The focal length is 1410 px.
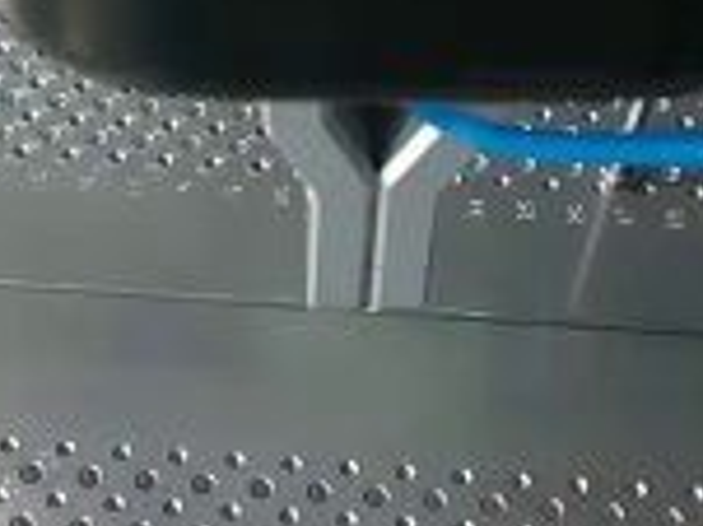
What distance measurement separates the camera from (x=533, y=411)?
0.518 m

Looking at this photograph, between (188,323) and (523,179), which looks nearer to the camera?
(188,323)

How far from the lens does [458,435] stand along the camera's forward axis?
0.510 m

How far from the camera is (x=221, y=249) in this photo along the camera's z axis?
554mm

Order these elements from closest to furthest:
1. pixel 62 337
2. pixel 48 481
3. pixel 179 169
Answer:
pixel 48 481, pixel 62 337, pixel 179 169

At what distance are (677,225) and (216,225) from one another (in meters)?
0.186

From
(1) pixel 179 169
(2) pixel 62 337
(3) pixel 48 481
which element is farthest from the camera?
(1) pixel 179 169

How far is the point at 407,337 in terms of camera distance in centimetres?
53.5

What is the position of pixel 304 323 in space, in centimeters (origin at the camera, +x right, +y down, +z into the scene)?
(-1.8, 2.3, 53.5)

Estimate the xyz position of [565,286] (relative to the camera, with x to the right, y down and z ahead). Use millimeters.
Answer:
(83, 9, 556)

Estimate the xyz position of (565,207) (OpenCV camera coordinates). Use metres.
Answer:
(0.087, -0.023, 0.581)

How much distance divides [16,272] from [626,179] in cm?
25.2

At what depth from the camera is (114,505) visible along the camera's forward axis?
48.6 cm

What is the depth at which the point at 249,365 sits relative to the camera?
0.521m

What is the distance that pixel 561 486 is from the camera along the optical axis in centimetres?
50.1

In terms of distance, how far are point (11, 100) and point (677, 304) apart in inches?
11.31

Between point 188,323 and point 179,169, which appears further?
point 179,169

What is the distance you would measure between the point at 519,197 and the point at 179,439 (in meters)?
0.177

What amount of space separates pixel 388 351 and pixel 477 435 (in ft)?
0.151

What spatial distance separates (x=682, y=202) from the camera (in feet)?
1.923

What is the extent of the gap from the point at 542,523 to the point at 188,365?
137mm

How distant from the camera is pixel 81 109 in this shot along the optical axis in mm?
596
